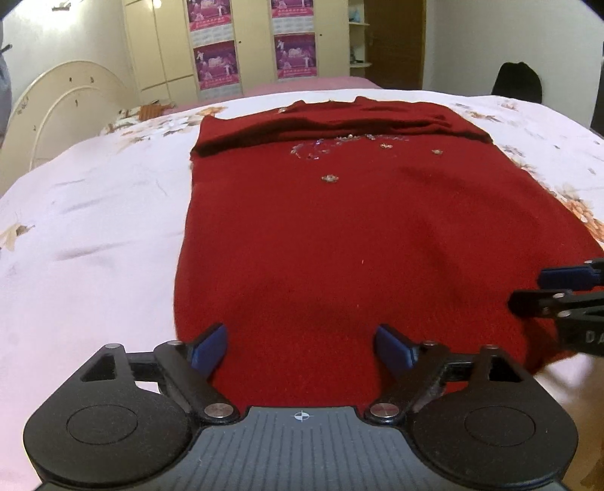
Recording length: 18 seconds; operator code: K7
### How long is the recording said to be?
The recording is said to be 18 seconds long.

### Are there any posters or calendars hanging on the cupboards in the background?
Yes, several purple-pink printed sheets hang on the cupboard doors.

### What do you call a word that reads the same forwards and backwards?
A word that reads the same in both directions is called a palindrome.

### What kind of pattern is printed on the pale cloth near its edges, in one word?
Floral

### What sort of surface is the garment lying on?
It is lying on a broad surface covered with a whitish printed cloth.

### How far away from the viewer does the point at (94,212) sit? Tell me briefly.
It's 27.0 cm away.

